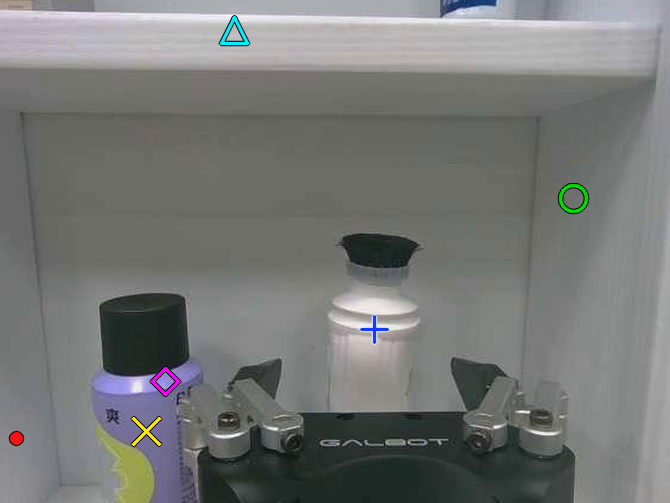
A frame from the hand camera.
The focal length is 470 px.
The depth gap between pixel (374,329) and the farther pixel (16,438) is 38 mm.
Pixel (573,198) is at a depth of 207 mm.
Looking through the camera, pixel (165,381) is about 190 mm away.
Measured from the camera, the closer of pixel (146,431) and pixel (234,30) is pixel (234,30).
